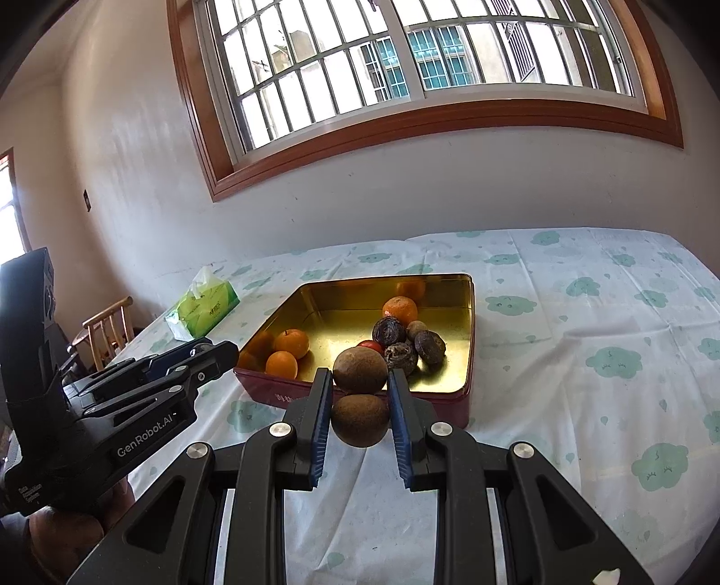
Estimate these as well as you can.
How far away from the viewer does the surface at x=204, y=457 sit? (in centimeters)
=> 6.2cm
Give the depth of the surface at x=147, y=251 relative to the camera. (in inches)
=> 50.5in
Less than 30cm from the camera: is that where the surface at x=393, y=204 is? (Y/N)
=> N
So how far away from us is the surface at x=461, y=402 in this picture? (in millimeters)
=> 172mm
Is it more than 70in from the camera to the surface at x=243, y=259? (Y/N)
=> N
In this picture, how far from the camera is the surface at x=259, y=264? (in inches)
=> 28.1in
